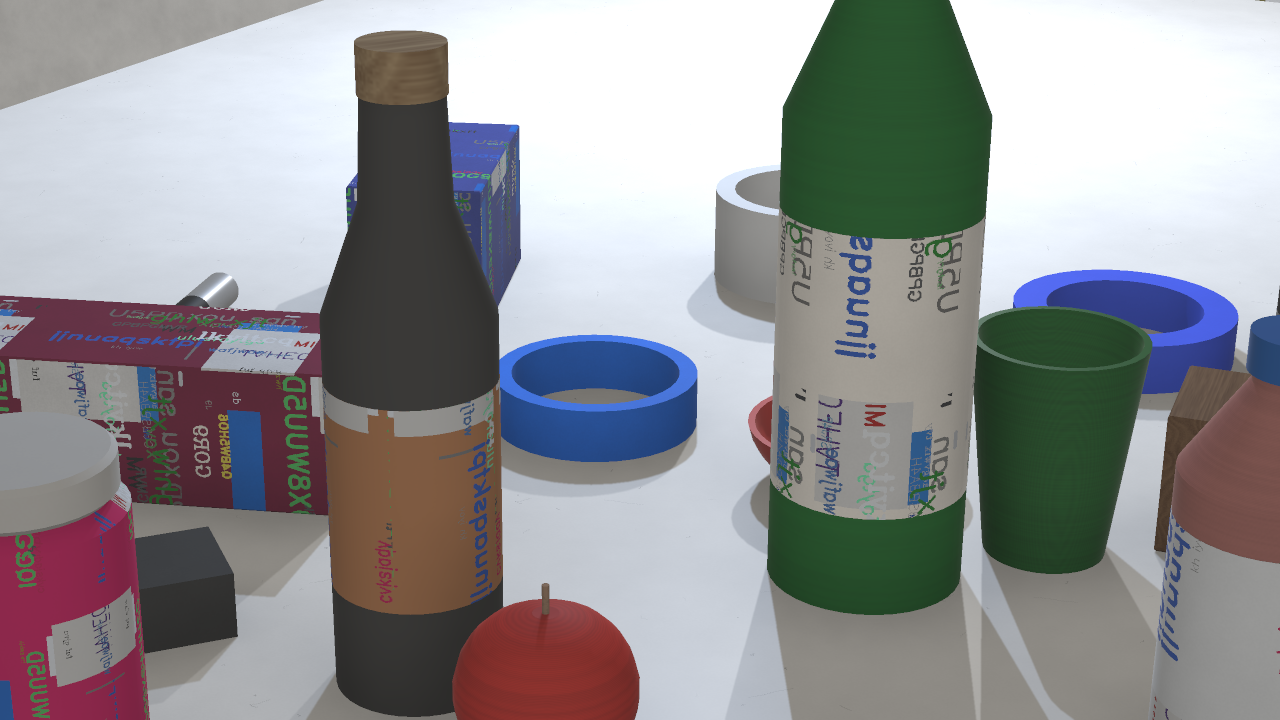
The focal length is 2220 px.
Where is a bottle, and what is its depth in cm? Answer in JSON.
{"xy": [409, 398], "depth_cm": 72.5}
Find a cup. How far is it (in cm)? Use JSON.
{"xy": [1054, 431], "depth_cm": 84.4}
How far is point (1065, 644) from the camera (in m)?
0.821
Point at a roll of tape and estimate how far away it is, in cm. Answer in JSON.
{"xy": [597, 422], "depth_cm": 96.2}
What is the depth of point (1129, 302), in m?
1.126
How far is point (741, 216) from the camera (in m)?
1.152
